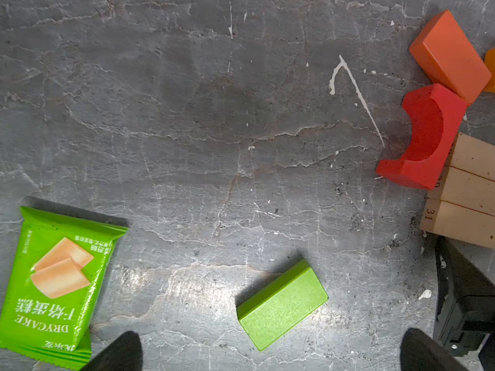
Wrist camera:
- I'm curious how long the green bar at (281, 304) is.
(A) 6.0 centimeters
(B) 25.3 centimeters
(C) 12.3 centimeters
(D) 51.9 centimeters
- A
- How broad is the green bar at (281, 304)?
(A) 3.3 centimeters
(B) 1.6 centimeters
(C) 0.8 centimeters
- A
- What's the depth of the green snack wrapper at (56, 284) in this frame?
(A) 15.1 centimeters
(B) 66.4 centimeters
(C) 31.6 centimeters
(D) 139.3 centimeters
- A
